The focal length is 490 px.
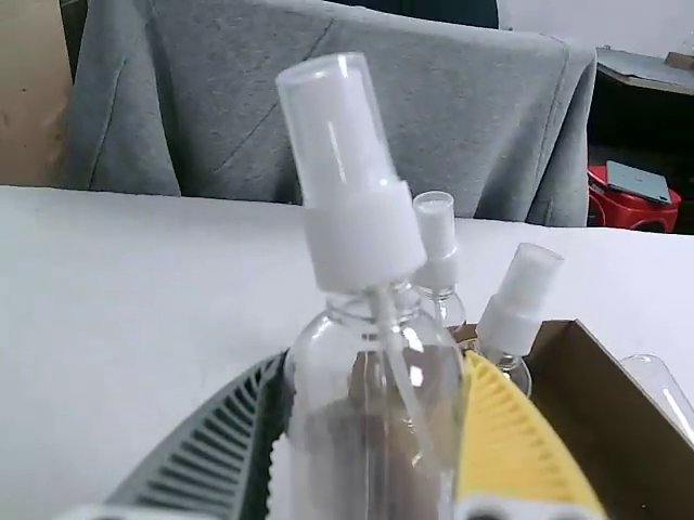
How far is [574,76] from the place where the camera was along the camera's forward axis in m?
0.52

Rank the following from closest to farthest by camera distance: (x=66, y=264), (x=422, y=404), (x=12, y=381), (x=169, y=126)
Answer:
1. (x=422, y=404)
2. (x=12, y=381)
3. (x=66, y=264)
4. (x=169, y=126)

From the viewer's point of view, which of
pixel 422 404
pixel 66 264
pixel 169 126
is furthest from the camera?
pixel 169 126

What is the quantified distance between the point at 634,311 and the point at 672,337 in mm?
35

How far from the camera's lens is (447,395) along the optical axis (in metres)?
0.10

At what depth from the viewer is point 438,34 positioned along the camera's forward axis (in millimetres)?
462

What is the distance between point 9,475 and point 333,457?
0.24 m

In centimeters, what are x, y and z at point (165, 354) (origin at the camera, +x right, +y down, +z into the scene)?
(-12.3, 6.4, 33.0)

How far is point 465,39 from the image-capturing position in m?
0.47

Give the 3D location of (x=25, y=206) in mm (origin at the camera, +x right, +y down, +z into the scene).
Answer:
(-298, -49, 453)

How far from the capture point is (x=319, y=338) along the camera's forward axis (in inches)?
4.06

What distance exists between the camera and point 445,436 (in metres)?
0.10

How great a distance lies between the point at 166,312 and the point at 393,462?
299mm

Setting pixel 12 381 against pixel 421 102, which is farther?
pixel 421 102

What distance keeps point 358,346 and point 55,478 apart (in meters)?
0.24

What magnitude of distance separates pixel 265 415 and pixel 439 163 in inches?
19.65

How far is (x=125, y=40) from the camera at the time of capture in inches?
17.82

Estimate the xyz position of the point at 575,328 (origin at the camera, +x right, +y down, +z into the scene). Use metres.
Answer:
(0.157, 0.048, 0.342)

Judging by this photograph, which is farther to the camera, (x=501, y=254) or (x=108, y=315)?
(x=501, y=254)

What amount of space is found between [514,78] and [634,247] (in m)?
0.22

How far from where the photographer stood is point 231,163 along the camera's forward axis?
53.8 cm

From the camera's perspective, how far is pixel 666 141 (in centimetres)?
184.4

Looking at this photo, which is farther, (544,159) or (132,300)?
(544,159)
